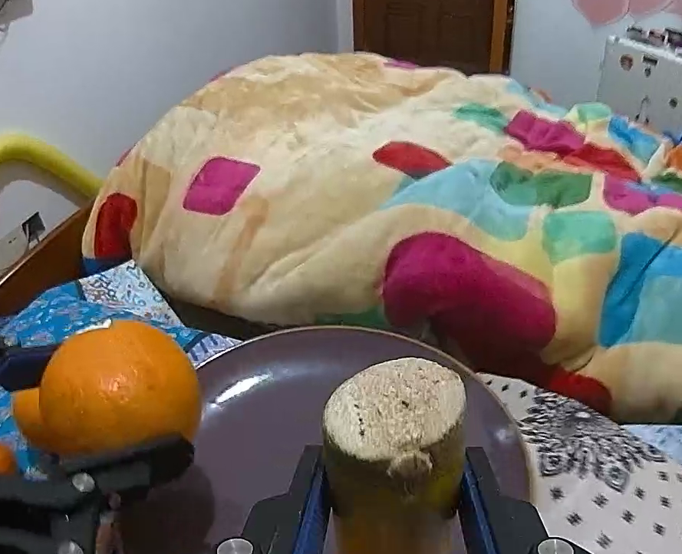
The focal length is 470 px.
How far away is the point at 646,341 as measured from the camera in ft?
1.171

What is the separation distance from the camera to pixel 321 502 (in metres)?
0.097

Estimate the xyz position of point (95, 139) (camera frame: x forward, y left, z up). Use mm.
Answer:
(1328, 783, 460)

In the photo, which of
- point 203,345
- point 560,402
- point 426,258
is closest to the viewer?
point 560,402

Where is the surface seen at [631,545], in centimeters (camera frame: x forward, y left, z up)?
(15.9, -13.1, -11.8)

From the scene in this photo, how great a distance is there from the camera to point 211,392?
0.252m

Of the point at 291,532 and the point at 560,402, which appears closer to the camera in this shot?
the point at 291,532

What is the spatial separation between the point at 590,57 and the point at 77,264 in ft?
6.000

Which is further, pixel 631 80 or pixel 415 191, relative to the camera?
pixel 631 80

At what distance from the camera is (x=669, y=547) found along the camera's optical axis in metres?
0.154

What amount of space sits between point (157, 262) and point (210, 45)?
4.828ft

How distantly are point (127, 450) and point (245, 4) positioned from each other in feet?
6.967

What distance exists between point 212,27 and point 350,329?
182.9 cm

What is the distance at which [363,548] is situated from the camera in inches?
3.89

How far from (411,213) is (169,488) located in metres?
0.302

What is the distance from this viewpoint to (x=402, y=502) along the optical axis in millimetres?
89

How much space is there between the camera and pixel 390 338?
27.1 centimetres

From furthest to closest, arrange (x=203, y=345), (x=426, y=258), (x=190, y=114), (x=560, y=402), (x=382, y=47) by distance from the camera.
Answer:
(x=382, y=47) > (x=190, y=114) > (x=426, y=258) > (x=203, y=345) > (x=560, y=402)

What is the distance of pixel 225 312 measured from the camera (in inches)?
19.60

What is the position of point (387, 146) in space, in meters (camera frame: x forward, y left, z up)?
(0.575, -0.055, 0.164)

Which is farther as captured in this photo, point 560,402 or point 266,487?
point 560,402

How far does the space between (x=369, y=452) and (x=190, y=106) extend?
0.737m

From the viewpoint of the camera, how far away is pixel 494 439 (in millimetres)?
209
